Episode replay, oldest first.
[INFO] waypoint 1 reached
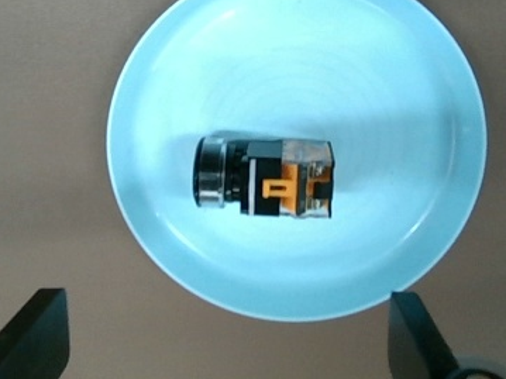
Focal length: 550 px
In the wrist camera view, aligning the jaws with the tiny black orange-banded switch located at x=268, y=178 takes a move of 13 mm right and 25 mm up.
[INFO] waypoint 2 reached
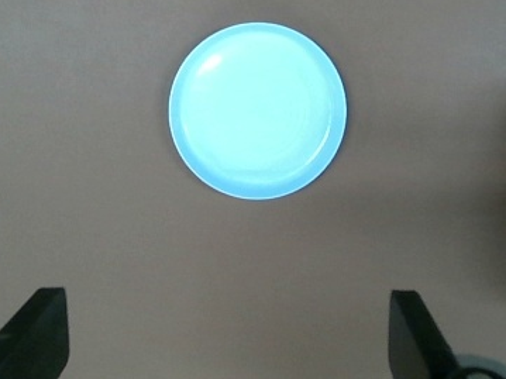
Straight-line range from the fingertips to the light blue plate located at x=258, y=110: 426 mm.
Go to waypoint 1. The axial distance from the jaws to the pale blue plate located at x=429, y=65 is 108 mm.
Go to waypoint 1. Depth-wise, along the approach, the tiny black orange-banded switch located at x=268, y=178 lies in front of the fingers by 92 mm.
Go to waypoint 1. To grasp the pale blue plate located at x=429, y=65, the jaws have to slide right.
